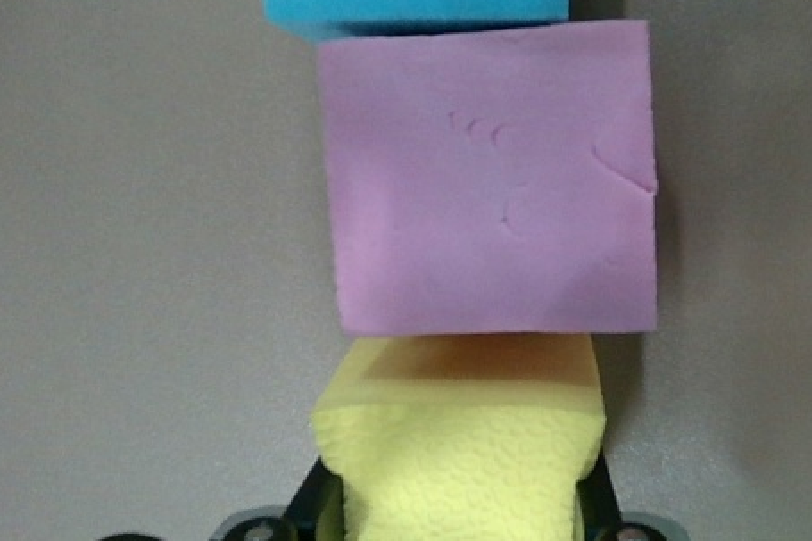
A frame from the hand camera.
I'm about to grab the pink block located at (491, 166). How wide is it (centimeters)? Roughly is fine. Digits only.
6
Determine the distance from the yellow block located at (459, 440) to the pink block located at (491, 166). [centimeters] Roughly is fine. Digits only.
5
